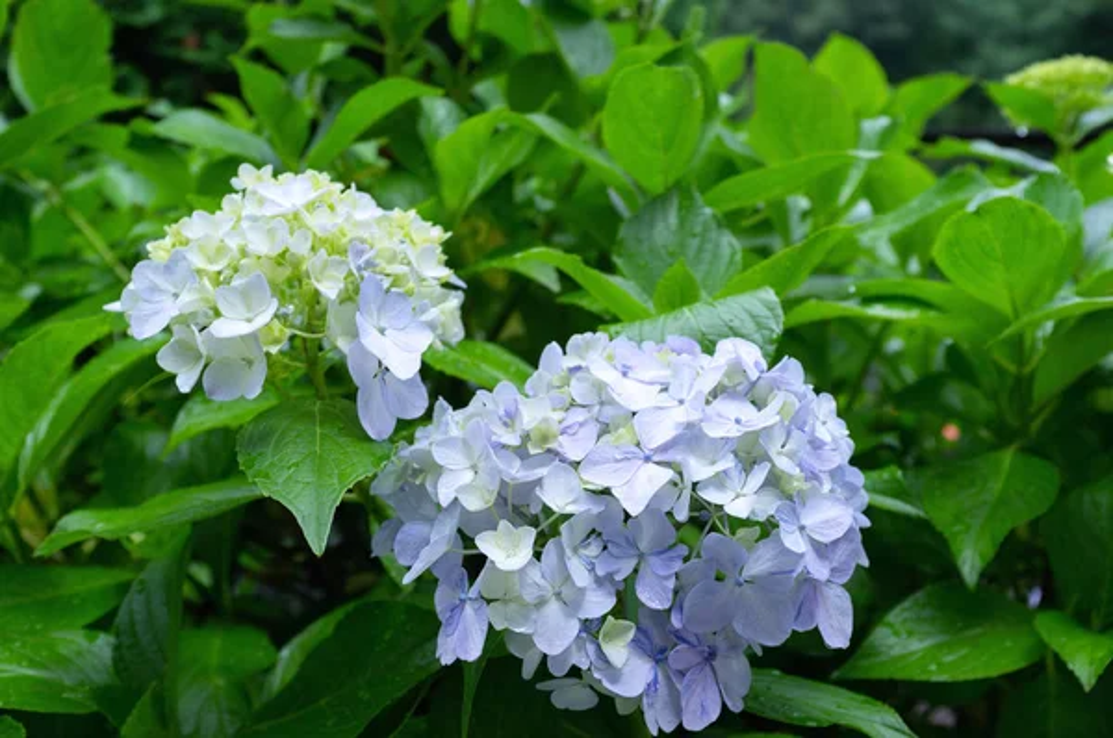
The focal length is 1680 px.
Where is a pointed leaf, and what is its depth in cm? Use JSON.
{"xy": [946, 638], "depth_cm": 65.5}
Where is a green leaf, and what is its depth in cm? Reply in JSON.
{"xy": [149, 514], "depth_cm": 58.7}
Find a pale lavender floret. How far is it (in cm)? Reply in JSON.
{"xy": [744, 590], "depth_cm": 51.4}
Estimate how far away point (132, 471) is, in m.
0.733
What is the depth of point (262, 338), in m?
0.542
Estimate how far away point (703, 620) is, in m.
0.515
